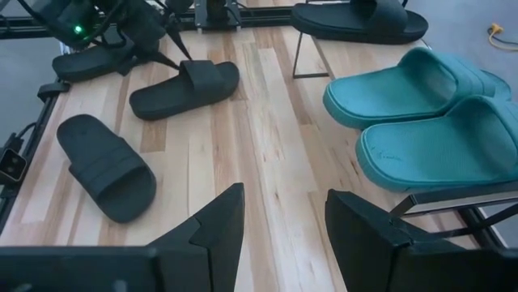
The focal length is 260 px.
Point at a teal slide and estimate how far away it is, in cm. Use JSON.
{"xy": [410, 92], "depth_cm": 35.2}
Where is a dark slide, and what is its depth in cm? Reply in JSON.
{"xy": [205, 81], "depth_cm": 53.1}
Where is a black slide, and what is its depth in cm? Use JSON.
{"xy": [108, 169], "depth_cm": 39.8}
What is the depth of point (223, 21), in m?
0.720
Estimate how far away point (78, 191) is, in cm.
43.2
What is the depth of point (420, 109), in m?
0.333
